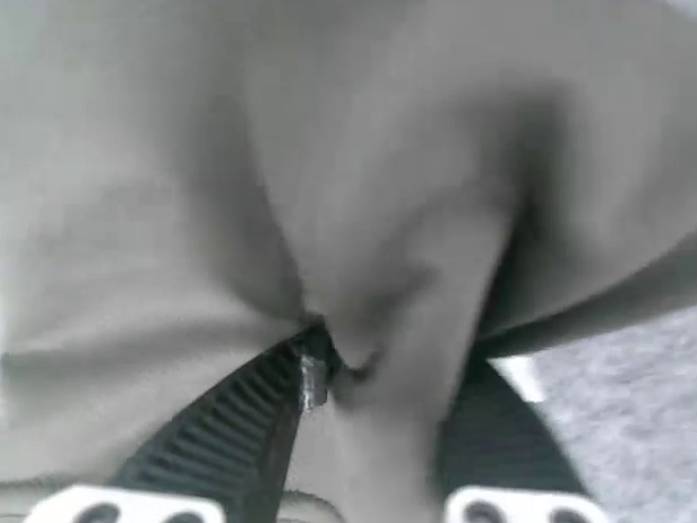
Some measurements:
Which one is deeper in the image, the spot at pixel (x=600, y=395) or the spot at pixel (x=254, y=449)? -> the spot at pixel (x=600, y=395)
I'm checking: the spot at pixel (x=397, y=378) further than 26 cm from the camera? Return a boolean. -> false
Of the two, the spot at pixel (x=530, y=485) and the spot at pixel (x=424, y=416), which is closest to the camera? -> the spot at pixel (x=530, y=485)
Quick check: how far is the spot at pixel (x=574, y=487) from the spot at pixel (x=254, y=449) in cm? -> approximately 5.3 cm
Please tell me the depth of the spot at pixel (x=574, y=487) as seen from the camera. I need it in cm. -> approximately 7.9 cm
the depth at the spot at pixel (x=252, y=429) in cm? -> approximately 9.5 cm
